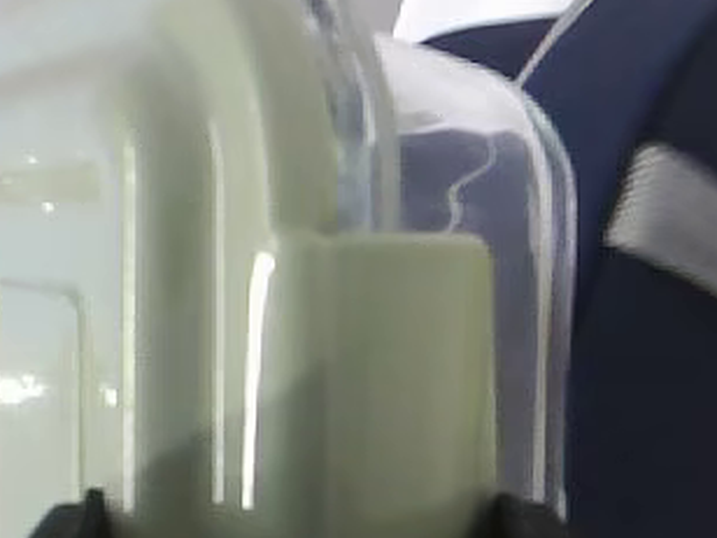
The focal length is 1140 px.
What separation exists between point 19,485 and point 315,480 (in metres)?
0.052

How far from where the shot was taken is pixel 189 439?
10.4 cm

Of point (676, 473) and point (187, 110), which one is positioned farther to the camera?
point (676, 473)

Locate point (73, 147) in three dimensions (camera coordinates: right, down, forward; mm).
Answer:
(-29, -12, 117)

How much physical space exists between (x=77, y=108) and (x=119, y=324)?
0.92 inches

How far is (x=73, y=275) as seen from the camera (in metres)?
0.119

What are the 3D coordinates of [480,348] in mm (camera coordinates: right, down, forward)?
(11, 7, 107)

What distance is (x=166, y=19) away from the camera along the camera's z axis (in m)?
0.112

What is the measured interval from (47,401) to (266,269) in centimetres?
4.1

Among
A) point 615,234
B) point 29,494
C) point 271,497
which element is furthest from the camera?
point 615,234

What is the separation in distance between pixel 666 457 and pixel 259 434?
0.140 meters

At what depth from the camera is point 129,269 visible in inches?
4.21

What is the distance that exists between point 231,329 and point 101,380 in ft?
0.061

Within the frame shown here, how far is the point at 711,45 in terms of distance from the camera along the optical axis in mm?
226

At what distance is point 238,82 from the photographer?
0.105 metres

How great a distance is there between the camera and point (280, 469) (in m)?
0.098

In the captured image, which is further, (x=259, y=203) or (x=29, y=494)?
(x=29, y=494)

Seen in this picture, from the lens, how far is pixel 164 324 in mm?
105

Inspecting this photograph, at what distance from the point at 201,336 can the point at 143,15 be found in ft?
0.110

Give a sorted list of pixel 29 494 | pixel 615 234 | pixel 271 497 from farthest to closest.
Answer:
1. pixel 615 234
2. pixel 29 494
3. pixel 271 497

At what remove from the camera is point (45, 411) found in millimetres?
126

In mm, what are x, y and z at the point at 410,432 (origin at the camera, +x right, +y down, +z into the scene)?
(5, 15, 101)

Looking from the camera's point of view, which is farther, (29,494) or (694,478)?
(694,478)
